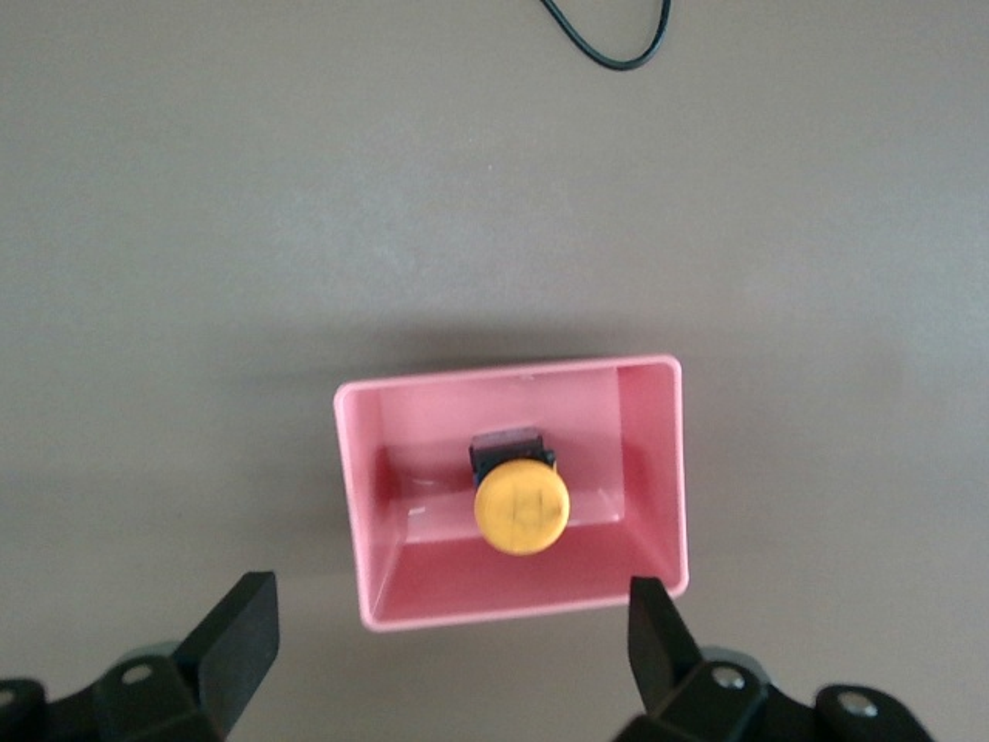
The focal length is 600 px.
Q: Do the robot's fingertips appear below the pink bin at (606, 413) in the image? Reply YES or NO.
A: YES
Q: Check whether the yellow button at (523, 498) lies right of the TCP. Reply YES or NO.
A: YES
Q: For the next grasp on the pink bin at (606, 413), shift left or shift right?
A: right
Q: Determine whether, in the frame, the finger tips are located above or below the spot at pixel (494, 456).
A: below
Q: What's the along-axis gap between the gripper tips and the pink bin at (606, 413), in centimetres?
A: ~16.0 cm
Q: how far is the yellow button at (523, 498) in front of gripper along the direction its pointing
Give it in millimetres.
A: ~77 mm
